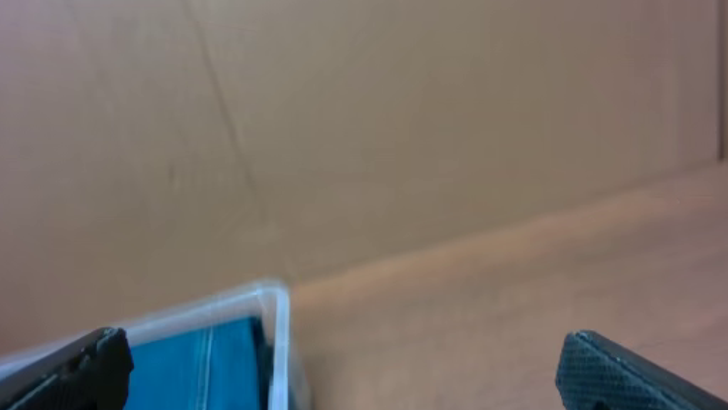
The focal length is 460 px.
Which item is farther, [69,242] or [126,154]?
[69,242]

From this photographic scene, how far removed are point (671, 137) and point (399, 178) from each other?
0.403m

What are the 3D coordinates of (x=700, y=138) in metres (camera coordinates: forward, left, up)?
(0.689, -0.492, 0.098)

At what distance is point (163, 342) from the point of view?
458 mm

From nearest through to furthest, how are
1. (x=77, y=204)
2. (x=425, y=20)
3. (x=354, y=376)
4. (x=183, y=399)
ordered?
(x=183, y=399), (x=354, y=376), (x=425, y=20), (x=77, y=204)

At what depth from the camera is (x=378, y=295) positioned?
0.637 m

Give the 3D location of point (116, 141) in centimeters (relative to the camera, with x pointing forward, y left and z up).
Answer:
(58.8, 32.6, 8.3)

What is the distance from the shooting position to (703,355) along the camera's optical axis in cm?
44.8

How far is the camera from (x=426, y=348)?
1.762 feet

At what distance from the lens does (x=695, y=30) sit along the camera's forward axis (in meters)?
0.618

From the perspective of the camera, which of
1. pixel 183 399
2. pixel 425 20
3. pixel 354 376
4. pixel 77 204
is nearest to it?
pixel 183 399

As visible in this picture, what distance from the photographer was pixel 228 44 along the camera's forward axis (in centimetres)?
55.4

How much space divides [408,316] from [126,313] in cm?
44.6

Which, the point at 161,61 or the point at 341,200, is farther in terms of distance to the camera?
the point at 341,200

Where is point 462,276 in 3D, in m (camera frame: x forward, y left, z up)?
(0.624, -0.130, -0.095)

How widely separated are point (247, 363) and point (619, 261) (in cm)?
44.9

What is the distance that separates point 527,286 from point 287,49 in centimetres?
41.7

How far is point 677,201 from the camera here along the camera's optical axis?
63.7 centimetres

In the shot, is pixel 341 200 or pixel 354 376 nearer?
pixel 354 376

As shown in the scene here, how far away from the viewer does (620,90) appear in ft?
2.111

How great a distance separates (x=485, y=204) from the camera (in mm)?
699

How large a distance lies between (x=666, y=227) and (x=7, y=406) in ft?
2.276

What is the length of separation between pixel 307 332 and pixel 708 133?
2.110 ft
